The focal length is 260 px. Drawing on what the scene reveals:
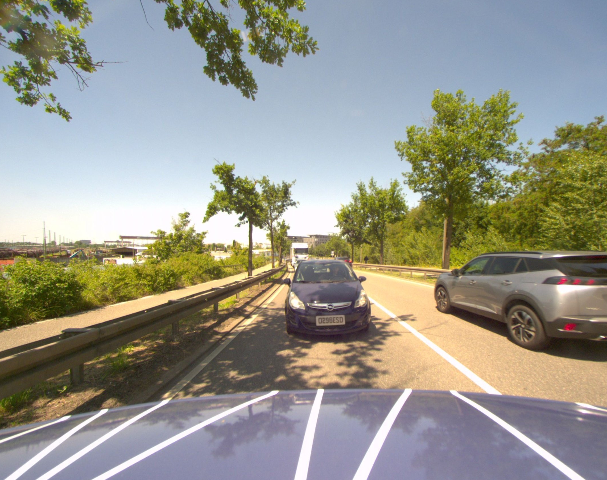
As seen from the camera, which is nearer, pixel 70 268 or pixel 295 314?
pixel 295 314

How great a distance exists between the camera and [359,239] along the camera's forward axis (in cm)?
3932

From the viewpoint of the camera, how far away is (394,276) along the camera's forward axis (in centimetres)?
1839

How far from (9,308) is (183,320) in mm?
4060

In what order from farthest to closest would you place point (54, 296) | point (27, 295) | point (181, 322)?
point (54, 296) → point (27, 295) → point (181, 322)

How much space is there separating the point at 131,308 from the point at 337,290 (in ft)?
22.6

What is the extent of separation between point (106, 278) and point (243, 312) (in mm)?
4890

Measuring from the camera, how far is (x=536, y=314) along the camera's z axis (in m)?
3.34

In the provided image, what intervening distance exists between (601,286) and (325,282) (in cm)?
487

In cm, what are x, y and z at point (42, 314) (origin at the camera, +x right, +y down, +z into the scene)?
(-623, 181, 657)

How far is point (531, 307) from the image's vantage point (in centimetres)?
351

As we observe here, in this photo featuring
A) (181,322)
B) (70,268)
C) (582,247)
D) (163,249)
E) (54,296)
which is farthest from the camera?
(163,249)

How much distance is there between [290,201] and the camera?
27.3 m

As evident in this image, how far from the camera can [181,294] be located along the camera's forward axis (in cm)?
1126

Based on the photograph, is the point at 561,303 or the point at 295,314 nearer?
the point at 561,303

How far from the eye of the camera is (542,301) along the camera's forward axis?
3.33 m

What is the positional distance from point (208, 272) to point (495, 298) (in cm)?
1556

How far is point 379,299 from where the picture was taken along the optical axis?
946 cm

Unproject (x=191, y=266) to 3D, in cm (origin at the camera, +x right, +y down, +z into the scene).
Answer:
(-639, 154, 1543)

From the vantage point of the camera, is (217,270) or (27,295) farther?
(217,270)

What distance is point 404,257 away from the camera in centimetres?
4009

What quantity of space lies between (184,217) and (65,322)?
14937 mm

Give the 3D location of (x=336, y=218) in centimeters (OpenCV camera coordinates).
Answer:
(503, -317, 3844)
